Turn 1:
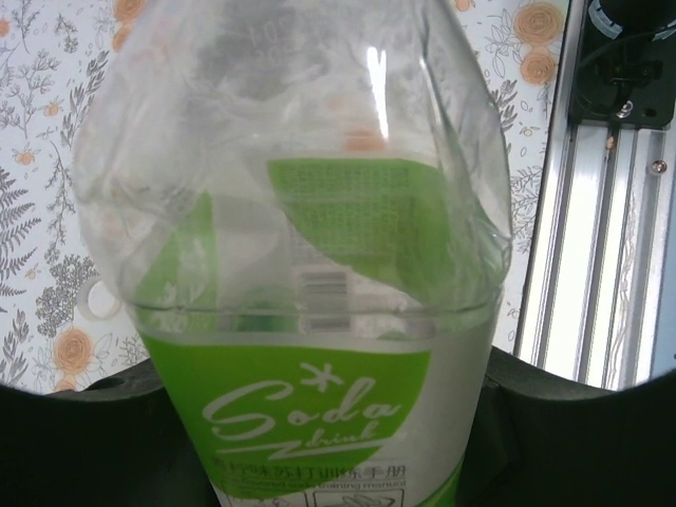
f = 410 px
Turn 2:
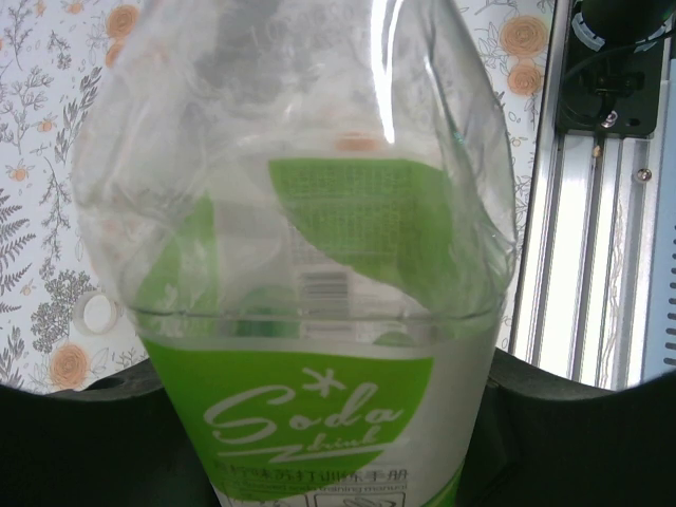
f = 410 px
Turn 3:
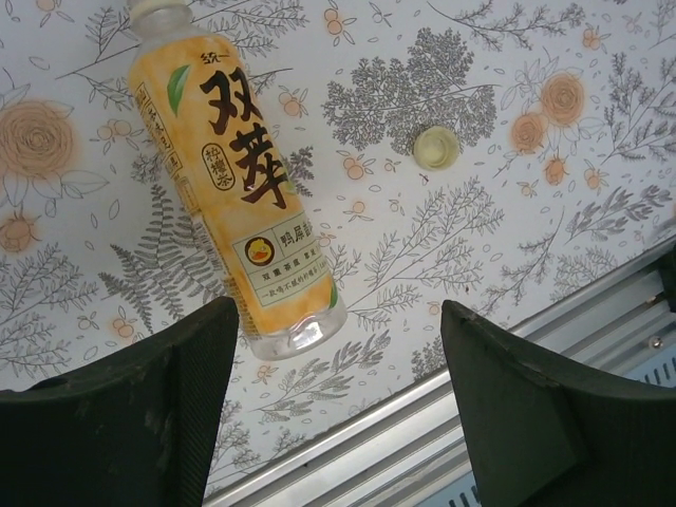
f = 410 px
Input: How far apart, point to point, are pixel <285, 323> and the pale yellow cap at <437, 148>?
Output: 17 cm
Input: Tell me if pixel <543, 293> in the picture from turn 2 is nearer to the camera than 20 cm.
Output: no
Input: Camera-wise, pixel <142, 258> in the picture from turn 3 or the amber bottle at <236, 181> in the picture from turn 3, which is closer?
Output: the amber bottle at <236, 181> in the picture from turn 3
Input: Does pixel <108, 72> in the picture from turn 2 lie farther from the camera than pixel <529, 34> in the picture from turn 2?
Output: yes
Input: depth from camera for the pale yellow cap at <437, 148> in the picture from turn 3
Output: 30 cm
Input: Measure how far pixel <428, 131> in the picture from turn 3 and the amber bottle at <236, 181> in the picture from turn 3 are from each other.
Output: 15 cm
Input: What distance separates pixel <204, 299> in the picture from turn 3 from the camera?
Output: 27 cm
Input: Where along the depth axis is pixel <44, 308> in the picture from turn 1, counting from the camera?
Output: 40 cm
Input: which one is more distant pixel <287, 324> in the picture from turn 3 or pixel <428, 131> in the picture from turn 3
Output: pixel <428, 131> in the picture from turn 3
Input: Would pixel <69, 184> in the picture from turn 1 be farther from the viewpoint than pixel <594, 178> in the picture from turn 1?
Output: yes
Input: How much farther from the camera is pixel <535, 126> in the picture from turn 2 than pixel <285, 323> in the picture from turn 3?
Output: 12 cm
